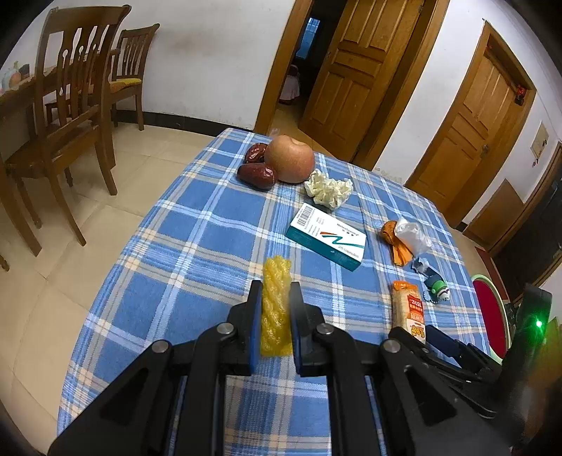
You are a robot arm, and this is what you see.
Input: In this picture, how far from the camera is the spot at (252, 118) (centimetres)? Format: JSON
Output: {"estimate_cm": 143}
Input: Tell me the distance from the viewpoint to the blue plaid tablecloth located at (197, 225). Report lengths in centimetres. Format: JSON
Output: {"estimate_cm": 22}
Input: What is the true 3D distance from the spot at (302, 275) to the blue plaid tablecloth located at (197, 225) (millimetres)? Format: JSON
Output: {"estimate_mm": 122}
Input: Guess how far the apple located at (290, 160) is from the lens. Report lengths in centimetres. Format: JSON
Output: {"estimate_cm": 28}
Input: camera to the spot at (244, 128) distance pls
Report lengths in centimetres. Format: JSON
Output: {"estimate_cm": 149}
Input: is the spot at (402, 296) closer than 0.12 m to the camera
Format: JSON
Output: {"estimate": false}
